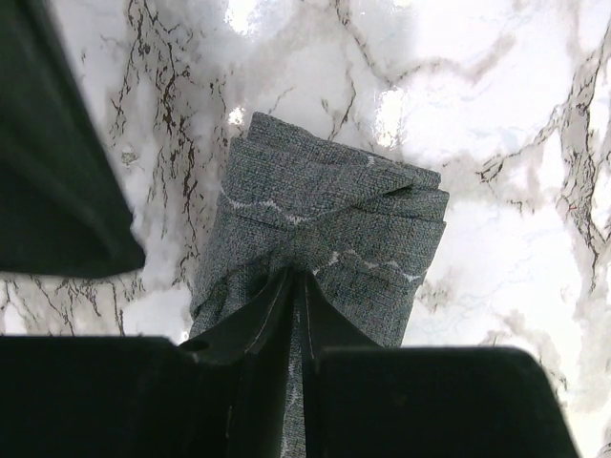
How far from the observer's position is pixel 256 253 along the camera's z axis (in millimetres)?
126

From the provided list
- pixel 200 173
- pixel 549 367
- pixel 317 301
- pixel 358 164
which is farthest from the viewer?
pixel 549 367

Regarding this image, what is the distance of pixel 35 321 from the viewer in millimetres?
153

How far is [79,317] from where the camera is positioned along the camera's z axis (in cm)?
15.4

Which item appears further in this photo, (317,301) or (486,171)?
(486,171)

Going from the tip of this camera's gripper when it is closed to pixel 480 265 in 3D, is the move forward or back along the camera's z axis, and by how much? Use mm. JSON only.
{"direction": "forward", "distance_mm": 21}

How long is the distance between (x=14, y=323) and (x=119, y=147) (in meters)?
0.085

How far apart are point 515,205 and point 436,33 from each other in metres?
0.081

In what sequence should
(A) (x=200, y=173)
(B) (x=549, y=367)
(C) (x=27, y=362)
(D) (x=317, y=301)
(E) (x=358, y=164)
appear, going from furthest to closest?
(B) (x=549, y=367) → (A) (x=200, y=173) → (E) (x=358, y=164) → (D) (x=317, y=301) → (C) (x=27, y=362)

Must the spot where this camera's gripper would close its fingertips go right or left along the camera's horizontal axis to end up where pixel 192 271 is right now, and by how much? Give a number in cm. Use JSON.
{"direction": "left", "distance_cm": 4.2}

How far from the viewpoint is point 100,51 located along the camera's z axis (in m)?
0.139

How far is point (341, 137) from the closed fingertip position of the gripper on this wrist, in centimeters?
6.2

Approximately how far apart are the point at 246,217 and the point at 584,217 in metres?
0.156

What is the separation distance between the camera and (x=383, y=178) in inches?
4.85

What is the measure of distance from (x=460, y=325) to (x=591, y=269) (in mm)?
69

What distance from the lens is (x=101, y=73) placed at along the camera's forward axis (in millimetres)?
141

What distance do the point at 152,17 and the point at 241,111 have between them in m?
0.047

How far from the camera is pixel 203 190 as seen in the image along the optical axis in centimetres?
15.2

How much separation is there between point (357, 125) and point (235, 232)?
6.9 centimetres

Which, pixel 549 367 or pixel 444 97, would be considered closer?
pixel 444 97

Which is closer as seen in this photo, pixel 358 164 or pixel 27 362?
pixel 27 362

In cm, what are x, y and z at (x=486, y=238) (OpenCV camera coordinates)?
(8.0, 0.2, 16.8)

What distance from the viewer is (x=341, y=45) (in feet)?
0.485

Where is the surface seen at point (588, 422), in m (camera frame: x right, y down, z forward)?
(0.144, 0.097, 0.190)

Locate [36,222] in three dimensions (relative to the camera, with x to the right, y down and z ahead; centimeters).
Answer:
(-4.7, -0.2, 6.4)

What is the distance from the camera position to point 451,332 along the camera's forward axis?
0.174 meters

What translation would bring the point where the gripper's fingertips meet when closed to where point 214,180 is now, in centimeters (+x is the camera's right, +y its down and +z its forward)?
(-3.2, -4.0, 0.2)
